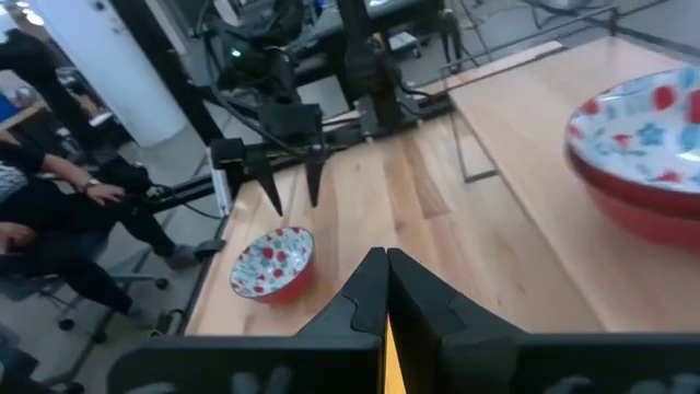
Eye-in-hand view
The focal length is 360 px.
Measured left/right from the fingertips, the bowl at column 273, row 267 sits 0.123 m to the left.
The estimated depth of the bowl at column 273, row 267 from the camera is 0.514 m.
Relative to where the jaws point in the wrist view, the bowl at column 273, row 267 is 0.218 m down.
